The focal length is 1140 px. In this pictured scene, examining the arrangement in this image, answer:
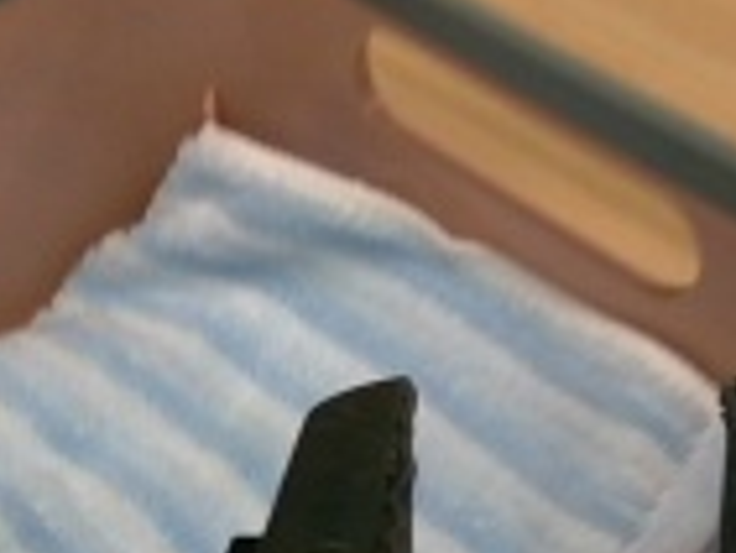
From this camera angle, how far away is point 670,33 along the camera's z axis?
34.2cm

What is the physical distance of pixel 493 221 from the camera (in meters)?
0.23

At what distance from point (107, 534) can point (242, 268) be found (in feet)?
0.21

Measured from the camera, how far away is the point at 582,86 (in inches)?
7.58

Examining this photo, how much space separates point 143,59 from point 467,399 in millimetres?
102

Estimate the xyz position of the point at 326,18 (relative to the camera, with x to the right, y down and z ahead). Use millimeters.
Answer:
(-8, -50, 232)

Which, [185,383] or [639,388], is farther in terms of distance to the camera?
[185,383]

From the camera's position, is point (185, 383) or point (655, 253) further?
point (185, 383)

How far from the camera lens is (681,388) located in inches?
7.83

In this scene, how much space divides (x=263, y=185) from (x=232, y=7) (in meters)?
0.04

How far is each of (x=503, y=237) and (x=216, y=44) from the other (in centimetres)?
7.7

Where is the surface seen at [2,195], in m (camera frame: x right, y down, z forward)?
(-0.076, -0.016, 0.250)

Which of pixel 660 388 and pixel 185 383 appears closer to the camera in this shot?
pixel 660 388

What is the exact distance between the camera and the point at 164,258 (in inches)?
9.90

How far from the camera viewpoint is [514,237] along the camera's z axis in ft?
0.74

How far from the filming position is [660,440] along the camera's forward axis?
19.7 centimetres

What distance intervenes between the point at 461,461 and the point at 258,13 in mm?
102

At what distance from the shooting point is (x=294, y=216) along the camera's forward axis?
0.24 m

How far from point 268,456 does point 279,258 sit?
0.148 feet

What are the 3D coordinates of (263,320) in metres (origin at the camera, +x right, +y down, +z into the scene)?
(-0.021, 0.010, 0.239)

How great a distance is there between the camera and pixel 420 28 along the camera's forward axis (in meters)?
0.21
